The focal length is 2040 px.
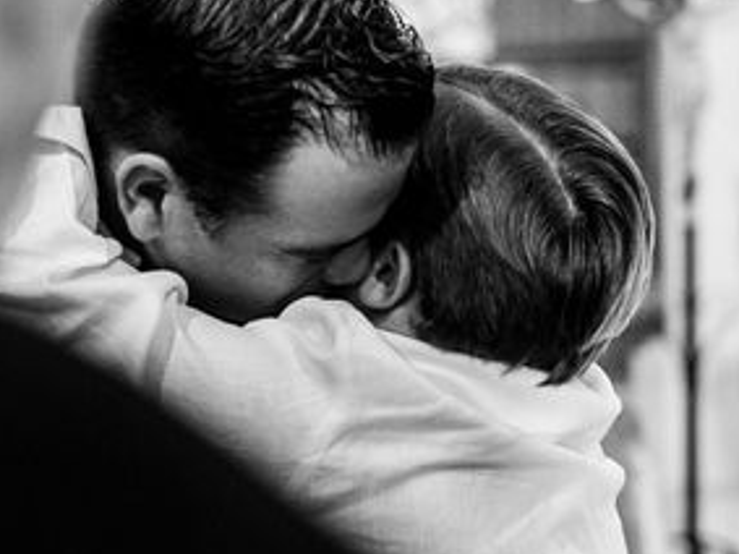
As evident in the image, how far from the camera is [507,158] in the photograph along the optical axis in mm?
1351

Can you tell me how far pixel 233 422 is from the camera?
1238 millimetres

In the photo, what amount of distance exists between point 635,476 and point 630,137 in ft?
19.1

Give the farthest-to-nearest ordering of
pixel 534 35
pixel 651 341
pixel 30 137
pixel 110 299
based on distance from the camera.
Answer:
1. pixel 534 35
2. pixel 651 341
3. pixel 110 299
4. pixel 30 137

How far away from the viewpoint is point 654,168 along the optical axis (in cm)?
881

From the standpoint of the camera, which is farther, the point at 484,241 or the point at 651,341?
the point at 651,341

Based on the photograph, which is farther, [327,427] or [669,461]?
[669,461]

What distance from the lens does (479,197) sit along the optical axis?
1.35 meters

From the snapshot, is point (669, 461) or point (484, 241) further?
point (669, 461)

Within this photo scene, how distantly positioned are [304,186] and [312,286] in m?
0.13

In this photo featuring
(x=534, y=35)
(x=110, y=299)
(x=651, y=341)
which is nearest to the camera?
(x=110, y=299)

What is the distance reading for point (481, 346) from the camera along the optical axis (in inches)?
54.2

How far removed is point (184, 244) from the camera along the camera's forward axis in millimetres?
1247

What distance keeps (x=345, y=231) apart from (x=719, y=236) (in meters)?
6.70

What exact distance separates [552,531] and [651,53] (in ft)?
26.1

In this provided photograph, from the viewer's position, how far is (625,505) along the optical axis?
3420mm

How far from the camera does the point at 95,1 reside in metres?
1.27

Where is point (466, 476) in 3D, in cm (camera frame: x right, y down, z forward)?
(6, 13, 135)

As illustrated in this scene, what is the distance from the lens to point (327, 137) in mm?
1191

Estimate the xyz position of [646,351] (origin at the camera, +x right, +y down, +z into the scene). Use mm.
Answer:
(1096, 295, 8109)

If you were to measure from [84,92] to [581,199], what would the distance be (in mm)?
342

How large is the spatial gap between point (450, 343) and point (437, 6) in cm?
674

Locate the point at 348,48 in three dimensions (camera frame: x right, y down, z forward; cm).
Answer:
(-1, -13, 119)
